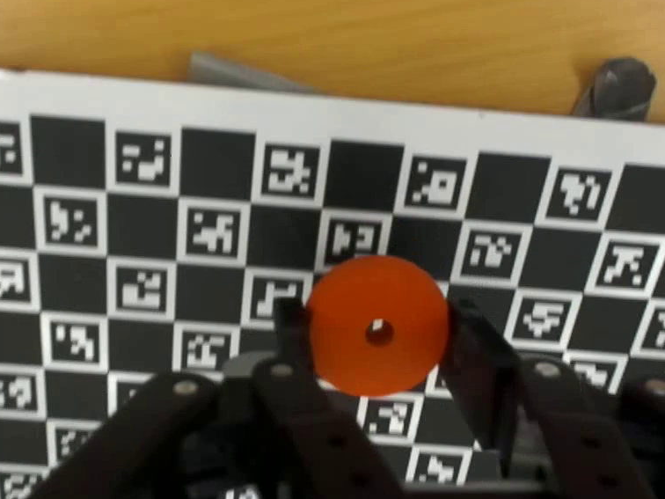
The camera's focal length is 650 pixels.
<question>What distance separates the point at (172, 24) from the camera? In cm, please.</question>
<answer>17.7 cm.</answer>
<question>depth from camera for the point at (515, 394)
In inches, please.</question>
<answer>5.0 in.</answer>
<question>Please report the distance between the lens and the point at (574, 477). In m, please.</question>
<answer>0.094 m.</answer>
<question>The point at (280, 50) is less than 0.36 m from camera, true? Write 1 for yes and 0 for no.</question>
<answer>1</answer>
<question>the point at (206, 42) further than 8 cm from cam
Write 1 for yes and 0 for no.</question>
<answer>1</answer>
